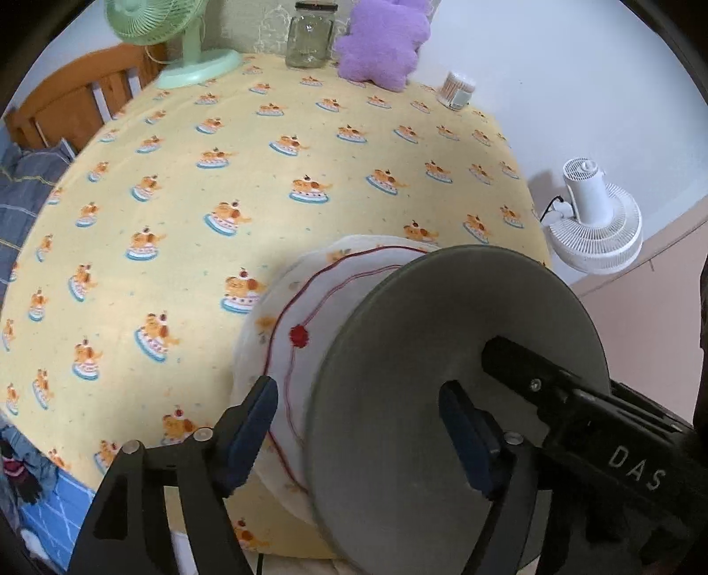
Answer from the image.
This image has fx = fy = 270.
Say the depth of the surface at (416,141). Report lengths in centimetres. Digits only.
31.2

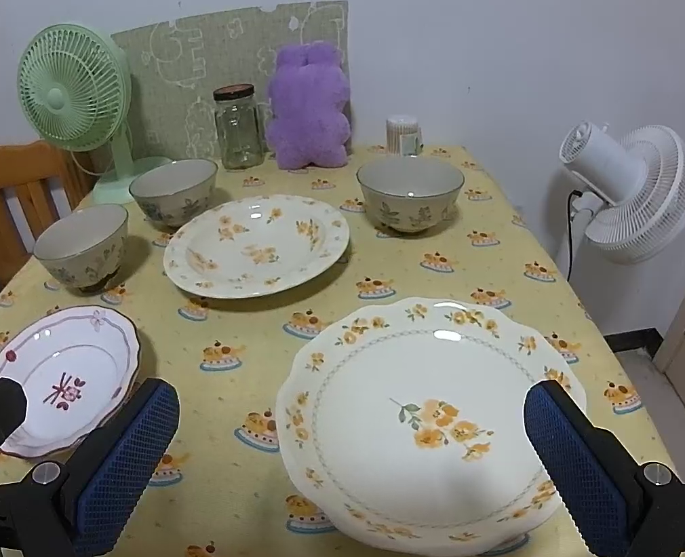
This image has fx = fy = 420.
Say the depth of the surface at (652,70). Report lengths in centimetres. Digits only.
65.5

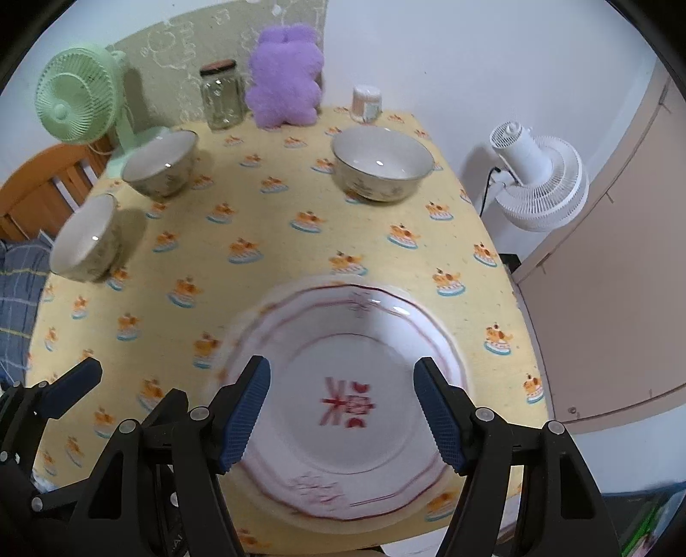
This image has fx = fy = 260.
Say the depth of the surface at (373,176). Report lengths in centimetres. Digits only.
25.6

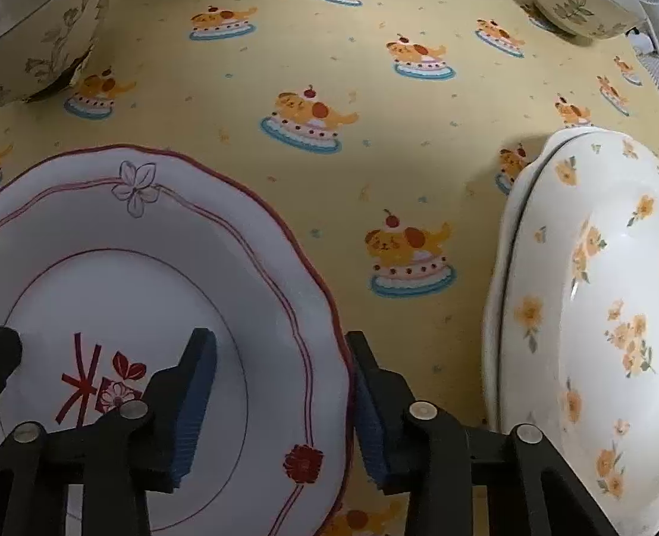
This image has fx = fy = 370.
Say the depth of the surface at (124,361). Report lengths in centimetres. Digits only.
11.7

